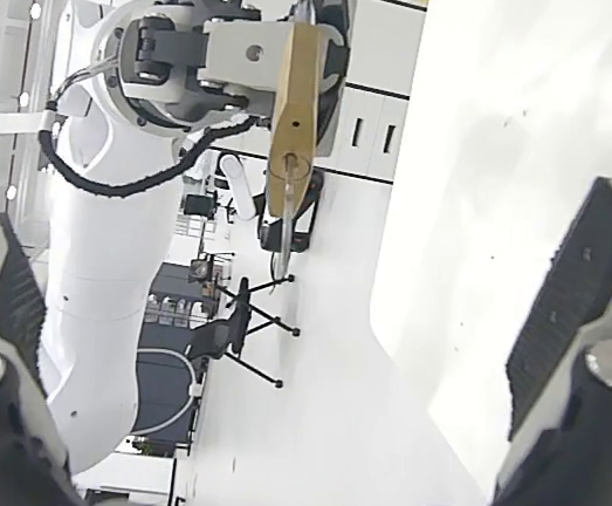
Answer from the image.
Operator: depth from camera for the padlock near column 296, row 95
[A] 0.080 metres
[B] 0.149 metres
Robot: [B] 0.149 metres
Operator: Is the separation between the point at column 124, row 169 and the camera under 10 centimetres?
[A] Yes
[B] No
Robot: [B] No
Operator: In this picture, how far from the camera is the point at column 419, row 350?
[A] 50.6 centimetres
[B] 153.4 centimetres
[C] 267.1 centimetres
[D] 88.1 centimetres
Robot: [A] 50.6 centimetres
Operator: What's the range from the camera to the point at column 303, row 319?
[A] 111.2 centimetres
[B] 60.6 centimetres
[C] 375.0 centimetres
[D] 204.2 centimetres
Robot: [C] 375.0 centimetres
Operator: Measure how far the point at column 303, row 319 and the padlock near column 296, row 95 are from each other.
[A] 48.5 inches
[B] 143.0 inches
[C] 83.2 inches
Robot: [B] 143.0 inches
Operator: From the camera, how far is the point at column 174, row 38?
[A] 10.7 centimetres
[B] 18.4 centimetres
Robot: [B] 18.4 centimetres
